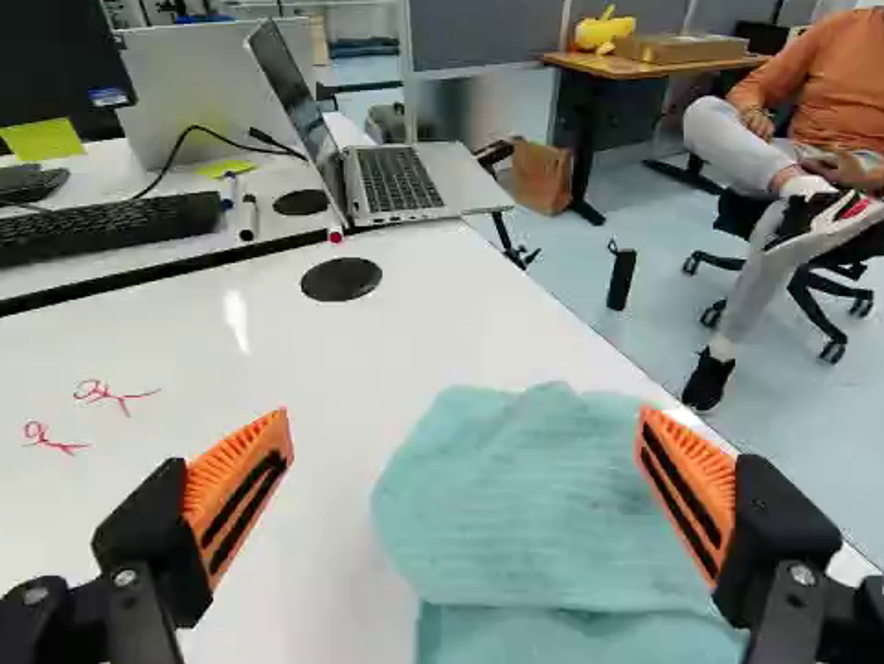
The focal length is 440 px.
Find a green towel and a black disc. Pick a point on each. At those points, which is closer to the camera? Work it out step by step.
Green towel: pixel (570, 629), depth ≈ 19.5 cm
Black disc: pixel (340, 278), depth ≈ 49.4 cm
Comparison: 19.5 < 49.4
Closer to the camera: green towel
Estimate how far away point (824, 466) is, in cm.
118.7
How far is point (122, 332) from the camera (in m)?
0.424
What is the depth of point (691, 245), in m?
2.146
